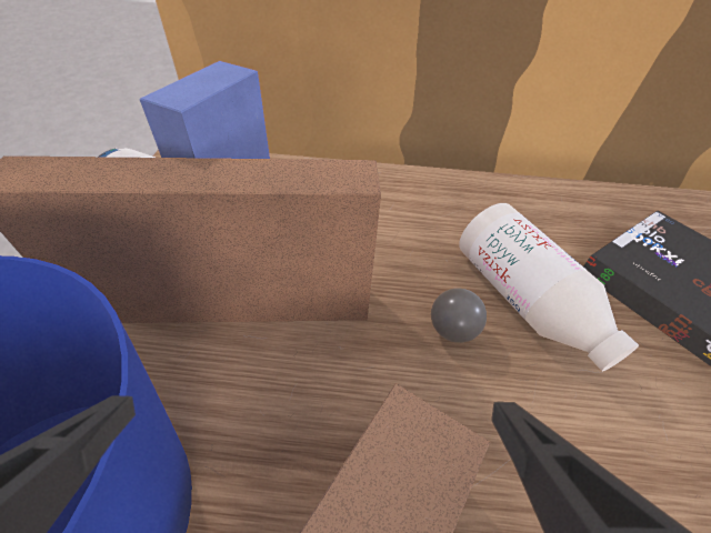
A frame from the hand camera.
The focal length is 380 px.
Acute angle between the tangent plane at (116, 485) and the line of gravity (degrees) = 5
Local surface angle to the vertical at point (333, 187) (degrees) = 89
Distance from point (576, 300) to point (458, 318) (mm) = 84
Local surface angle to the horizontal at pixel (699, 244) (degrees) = 0
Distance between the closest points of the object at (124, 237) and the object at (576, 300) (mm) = 93
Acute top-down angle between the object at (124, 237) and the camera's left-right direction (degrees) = 2
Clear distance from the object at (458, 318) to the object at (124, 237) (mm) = 50
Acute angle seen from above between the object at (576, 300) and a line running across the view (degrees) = 64
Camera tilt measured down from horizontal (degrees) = 48
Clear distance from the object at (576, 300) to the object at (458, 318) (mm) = 27
